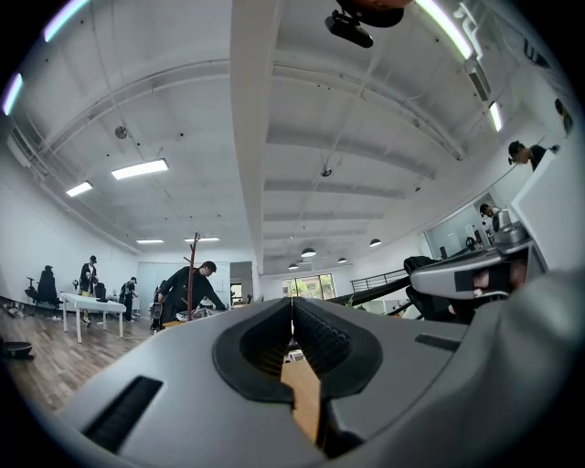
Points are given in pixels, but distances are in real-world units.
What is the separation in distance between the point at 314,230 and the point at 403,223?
4.063m

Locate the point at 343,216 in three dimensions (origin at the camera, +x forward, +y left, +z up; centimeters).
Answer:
(546.8, -212.4, 65.6)

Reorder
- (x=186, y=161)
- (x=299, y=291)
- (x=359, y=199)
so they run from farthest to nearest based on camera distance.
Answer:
1. (x=299, y=291)
2. (x=359, y=199)
3. (x=186, y=161)

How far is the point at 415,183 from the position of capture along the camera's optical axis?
399.6 cm

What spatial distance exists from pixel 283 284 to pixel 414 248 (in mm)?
6488

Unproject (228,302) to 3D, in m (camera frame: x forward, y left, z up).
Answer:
(4.737, 2.446, -2.707)

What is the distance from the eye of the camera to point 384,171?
3476mm

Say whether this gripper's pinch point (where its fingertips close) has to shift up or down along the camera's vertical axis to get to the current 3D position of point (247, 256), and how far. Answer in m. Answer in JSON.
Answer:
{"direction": "down", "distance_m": 0.964}

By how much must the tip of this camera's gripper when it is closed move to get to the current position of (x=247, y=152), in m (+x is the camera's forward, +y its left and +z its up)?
(0.903, 0.370, 0.708)

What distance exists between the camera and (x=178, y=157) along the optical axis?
223.2 cm

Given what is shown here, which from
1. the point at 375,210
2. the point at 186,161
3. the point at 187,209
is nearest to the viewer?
the point at 186,161

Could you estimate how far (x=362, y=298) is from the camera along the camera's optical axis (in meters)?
0.891

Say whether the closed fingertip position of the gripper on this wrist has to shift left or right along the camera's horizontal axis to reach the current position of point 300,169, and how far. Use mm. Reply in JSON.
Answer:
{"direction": "right", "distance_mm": 208}

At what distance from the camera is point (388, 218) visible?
569.9 centimetres

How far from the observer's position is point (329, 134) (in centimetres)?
237.8

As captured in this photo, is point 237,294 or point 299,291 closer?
point 237,294

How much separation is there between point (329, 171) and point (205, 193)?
3.239 metres

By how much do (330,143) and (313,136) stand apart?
16.07 inches

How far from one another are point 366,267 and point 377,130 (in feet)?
20.845

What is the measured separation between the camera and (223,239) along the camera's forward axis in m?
5.568

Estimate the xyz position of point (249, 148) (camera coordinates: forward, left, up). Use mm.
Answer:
(986, 332, 670)

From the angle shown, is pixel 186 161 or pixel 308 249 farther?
pixel 308 249

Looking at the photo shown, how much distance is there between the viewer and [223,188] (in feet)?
11.094

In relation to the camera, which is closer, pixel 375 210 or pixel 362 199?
pixel 362 199

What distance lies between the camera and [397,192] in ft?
14.818

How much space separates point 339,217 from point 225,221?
4449 millimetres

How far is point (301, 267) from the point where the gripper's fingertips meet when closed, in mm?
7508
